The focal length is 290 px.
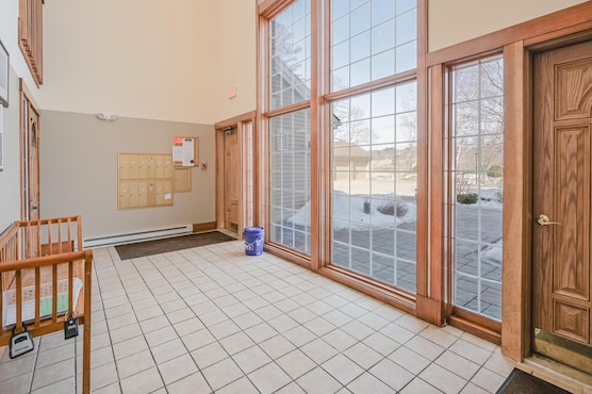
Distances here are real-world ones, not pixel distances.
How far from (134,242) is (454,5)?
5178 mm

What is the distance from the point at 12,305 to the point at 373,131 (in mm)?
3076

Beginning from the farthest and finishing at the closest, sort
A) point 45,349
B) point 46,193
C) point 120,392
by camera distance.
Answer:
1. point 46,193
2. point 45,349
3. point 120,392

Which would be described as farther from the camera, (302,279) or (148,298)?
(302,279)

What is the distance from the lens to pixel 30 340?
1.42 meters

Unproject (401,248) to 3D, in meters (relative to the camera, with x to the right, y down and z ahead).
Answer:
(0.99, 0.48, 2.79)

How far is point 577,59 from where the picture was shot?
70.3 inches

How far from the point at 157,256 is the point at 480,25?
4359 millimetres

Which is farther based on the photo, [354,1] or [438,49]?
[354,1]

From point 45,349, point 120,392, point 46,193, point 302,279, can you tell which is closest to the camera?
point 120,392

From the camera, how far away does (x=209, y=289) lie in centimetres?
301

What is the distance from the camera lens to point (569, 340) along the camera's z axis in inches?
76.5

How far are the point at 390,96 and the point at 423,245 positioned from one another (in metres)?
1.41

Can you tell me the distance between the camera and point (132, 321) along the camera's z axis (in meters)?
2.38

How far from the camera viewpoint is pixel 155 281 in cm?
318

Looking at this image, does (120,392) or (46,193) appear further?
(46,193)

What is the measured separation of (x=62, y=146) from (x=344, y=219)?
426 cm

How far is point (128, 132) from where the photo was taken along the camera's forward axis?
467 centimetres

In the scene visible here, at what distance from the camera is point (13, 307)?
160 cm

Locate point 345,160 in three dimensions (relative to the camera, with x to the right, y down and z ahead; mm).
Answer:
(549, -419, 3280)

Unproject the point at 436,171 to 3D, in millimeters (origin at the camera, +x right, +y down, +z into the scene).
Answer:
(1095, -201, 2331)

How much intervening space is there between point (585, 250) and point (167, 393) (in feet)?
8.46

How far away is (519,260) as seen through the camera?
1.97 m
